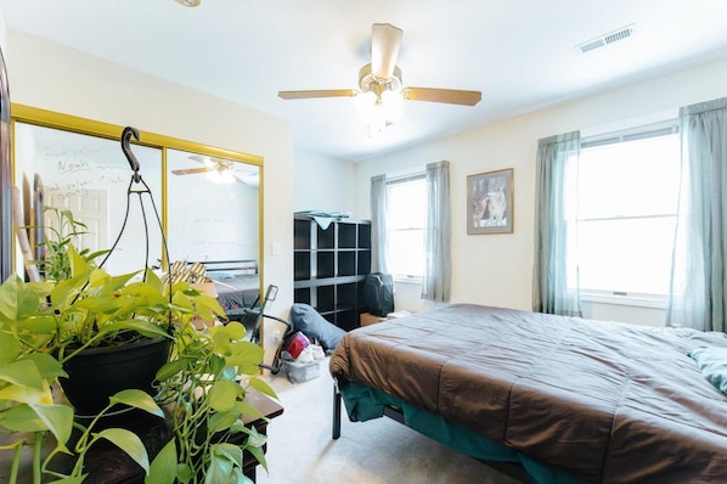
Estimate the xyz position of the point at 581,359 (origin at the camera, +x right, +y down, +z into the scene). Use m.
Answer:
(1.12, 0.60, 1.55)

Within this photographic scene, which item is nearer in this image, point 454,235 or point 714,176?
point 714,176

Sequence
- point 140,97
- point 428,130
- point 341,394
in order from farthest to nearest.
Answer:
point 428,130 → point 140,97 → point 341,394

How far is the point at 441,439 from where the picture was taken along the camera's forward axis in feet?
5.12

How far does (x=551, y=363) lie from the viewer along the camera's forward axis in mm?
1517

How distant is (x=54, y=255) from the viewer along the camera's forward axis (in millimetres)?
1115

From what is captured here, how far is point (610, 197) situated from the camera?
271cm

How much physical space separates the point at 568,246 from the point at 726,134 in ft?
4.01

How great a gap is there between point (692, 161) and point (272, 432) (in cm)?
355

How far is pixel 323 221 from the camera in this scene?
388cm

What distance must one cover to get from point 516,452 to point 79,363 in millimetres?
1542

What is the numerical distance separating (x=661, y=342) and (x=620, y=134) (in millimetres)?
1776

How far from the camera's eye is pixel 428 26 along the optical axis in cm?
188

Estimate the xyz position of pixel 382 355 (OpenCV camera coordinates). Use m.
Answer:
(0.11, 0.66, 1.79)

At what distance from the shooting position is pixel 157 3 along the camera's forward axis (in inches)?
69.8

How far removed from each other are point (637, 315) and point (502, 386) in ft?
6.69

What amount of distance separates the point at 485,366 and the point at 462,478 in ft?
2.31

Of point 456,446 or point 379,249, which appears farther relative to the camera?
point 379,249

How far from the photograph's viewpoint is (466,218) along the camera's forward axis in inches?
142

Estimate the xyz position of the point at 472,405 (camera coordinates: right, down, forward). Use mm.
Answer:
(494, 740, 1387)

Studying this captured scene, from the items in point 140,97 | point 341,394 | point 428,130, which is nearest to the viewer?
point 341,394

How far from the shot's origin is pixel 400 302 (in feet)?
14.1
